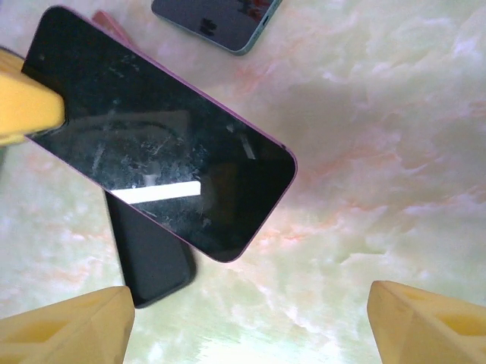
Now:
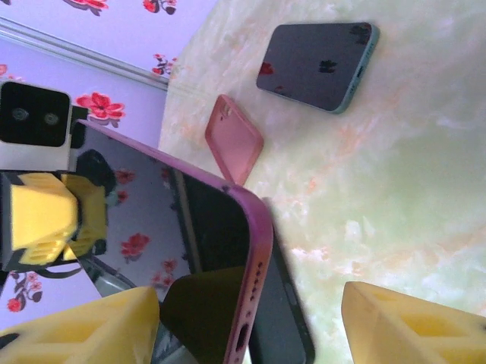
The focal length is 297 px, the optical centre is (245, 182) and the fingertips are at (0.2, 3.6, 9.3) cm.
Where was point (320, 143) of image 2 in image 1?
[218, 80]
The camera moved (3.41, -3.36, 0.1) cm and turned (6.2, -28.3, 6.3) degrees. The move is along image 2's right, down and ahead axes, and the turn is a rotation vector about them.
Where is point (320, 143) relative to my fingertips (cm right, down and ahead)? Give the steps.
Match in image 1: (218, 80)
Lens distortion: small
Corrected for the turn = (218, 80) rotated by (-6.2, 28.3, -6.3) degrees = (360, 105)
Shift in x = 360 − 320 = 40 px
Pixels from centre = 360 − 245 = 115 px
Depth = (focal length × move right − pixels from centre × move ahead) ÷ shift = (297 × 3.41 − 115 × 0.1) ÷ 40 = (1012.77 − 11.5) ÷ 40 = 1001.27 ÷ 40 = 25.0 cm
Right of the camera = (x − centre x) × depth ÷ focal length = (320 − 245) × 25.0 ÷ 297 = 6.3 cm
Down from the camera = (y − centre y) × depth ÷ focal length = (143 − 182) × 25.0 ÷ 297 = -3.3 cm
From the fingertips = (right, down, depth) − fingertips = (6.3, -3.3, 25.0) − (0.2, 3.6, 9.3) = (6.1, -6.9, 15.7) cm
Between the fingers? no
